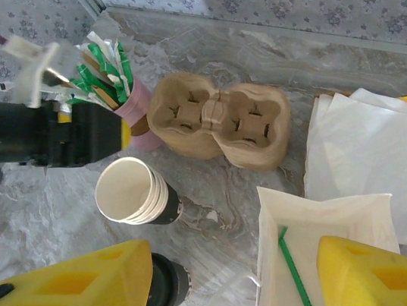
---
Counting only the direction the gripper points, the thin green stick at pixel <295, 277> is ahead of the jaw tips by 25 cm.
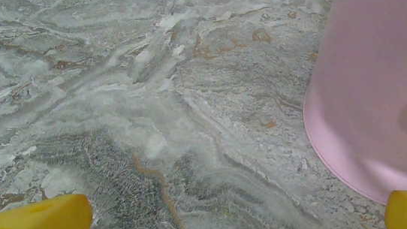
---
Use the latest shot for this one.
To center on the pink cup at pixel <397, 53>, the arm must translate right.
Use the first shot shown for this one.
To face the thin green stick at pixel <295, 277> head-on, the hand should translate 10 cm right and 31 cm down.
